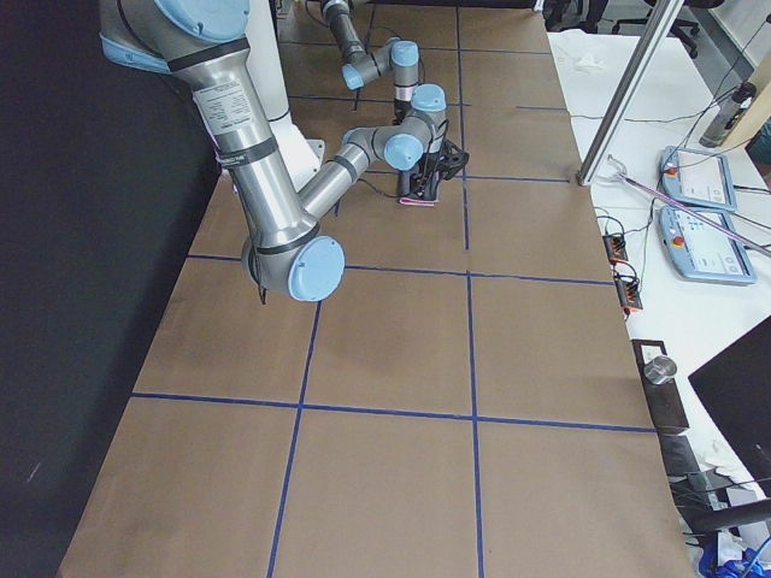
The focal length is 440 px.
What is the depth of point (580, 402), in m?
1.03
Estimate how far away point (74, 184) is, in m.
0.90
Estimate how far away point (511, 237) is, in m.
1.31
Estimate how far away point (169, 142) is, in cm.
128.6
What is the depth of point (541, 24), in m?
2.06
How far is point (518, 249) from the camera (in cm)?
128.8
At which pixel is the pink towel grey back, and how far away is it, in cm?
(423, 202), 139.4 cm
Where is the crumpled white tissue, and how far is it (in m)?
(587, 64), 2.036 m
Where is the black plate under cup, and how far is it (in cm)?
(665, 402), 106.4 cm
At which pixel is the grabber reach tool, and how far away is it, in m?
(618, 170), 1.627 m
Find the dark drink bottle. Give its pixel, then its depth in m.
(743, 92), 1.560 m
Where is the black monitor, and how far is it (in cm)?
(735, 383), 87.8 cm
